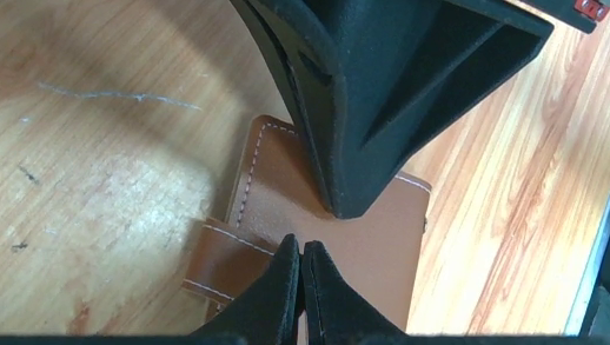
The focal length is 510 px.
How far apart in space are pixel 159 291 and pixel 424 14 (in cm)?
10.5

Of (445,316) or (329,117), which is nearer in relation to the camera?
(329,117)

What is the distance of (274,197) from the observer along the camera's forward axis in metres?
0.16

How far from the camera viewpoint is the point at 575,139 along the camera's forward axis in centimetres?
28.3

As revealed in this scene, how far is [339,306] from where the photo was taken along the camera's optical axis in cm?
9.3

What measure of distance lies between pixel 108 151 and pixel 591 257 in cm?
26.3

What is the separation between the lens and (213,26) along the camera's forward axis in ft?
0.54

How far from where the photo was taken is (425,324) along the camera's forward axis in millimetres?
208

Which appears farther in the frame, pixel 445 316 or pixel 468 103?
pixel 445 316

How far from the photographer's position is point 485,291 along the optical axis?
230 millimetres

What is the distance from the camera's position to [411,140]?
0.15m

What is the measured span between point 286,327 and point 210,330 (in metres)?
0.01

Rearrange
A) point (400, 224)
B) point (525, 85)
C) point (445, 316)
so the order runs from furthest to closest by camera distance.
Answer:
1. point (525, 85)
2. point (445, 316)
3. point (400, 224)

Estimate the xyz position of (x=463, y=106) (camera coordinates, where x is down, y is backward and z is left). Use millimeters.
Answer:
(-18, -140, -43)

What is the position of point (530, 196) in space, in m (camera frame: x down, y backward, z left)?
(0.012, -0.255, -0.114)

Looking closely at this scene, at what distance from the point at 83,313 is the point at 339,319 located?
0.08 metres

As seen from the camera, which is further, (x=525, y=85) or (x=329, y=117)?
(x=525, y=85)

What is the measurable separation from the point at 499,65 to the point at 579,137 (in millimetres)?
188

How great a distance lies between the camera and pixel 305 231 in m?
0.16

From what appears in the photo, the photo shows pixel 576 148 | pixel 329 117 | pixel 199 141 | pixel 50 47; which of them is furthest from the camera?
pixel 576 148

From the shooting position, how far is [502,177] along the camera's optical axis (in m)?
0.24

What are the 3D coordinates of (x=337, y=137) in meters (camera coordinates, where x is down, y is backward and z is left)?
(-0.008, -0.120, -0.008)
